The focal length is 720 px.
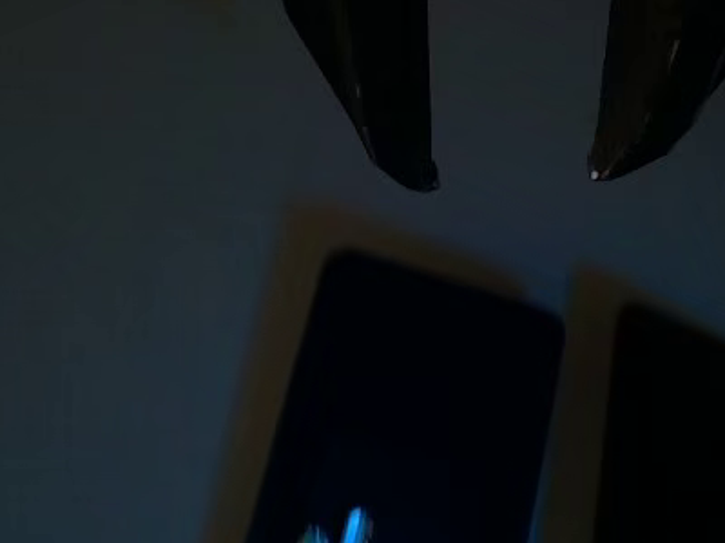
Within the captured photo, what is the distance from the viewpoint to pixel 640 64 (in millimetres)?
81

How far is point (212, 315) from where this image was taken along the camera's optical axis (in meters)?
0.214

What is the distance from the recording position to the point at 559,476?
8.17 inches

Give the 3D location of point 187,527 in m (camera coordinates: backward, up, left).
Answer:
(-0.194, -0.067, 0.045)

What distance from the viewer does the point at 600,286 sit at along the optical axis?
22.7cm

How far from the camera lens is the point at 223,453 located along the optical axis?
20.2cm

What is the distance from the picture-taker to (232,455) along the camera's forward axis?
0.201 m

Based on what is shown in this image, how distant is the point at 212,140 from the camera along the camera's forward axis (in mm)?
228

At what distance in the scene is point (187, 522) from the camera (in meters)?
0.195

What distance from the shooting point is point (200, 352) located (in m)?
0.211
